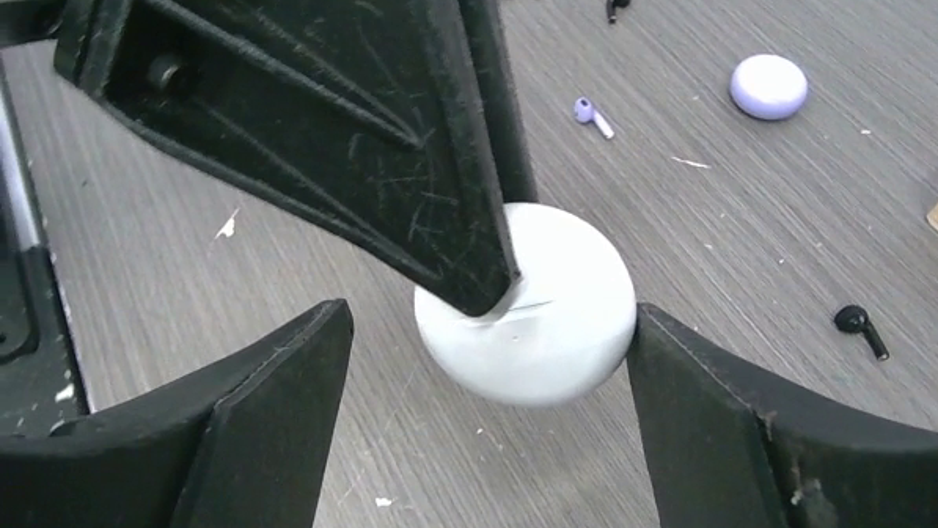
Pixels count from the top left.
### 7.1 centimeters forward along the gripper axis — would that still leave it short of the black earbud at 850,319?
yes

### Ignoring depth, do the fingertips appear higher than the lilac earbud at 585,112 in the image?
no

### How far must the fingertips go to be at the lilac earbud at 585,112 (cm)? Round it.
28 centimeters

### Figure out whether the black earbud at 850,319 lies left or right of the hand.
right

